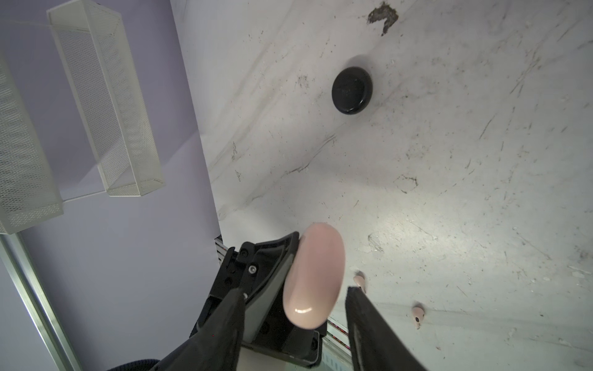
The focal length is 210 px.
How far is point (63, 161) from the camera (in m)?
0.44
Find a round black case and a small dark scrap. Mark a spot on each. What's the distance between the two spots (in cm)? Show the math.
Round black case: at (352, 90), depth: about 23.7 cm
Small dark scrap: at (383, 15), depth: about 21.6 cm
Difference in the image plane: about 6.9 cm
Depth difference = 23.7 - 21.6 = 2.1 cm
Straight-line distance = sqrt(difference in the image plane^2 + depth difference^2) = sqrt(6.9^2 + 2.1^2) = 7.2 cm
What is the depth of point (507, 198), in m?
0.19
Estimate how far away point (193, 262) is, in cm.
68.0
